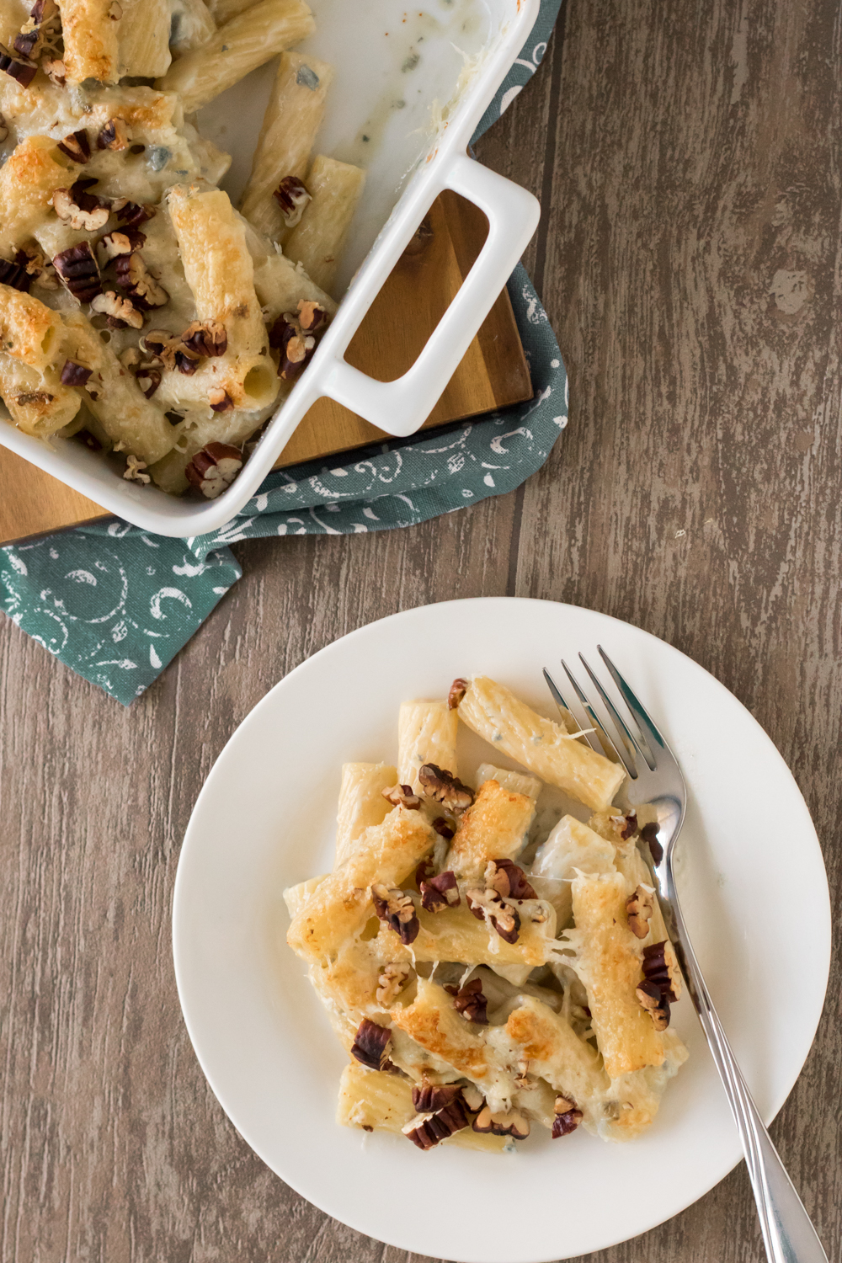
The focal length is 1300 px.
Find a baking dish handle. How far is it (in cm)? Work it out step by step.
Pixel: (458, 316)
Endpoints: (378, 424), (516, 184)
Apparent size = √((516 − 378)² + (424 − 184)²) = 277 px
Real size ≈ 6.8 cm
Depth = focal length × real size ÷ apparent size = 1300 × 6.8 ÷ 277 = 31.9 cm
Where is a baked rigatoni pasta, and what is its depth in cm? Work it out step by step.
Pixel: (485, 949)
Endpoints: (402, 706), (602, 1138)
Apparent size = √((602 − 402)² + (1138 − 706)²) = 476 px
Real size ≈ 14.6 cm
Depth = focal length × real size ÷ apparent size = 1300 × 14.6 ÷ 476 = 39.9 cm
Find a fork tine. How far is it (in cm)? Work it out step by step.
Pixel: (599, 727)
Endpoints: (562, 658), (632, 780)
Apparent size = √((632 − 562)² + (780 − 658)²) = 141 px
Real size ≈ 4.5 cm
Depth = focal length × real size ÷ apparent size = 1300 × 4.5 ÷ 141 = 41.5 cm
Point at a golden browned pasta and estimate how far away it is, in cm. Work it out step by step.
Pixel: (612, 974)
Endpoints: (594, 876), (630, 1070)
Apparent size = √((630 − 594)² + (1070 − 876)²) = 197 px
Real size ≈ 5.9 cm
Depth = focal length × real size ÷ apparent size = 1300 × 5.9 ÷ 197 = 38.9 cm
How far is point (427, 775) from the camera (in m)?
0.401
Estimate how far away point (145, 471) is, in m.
0.359
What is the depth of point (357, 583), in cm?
44.6
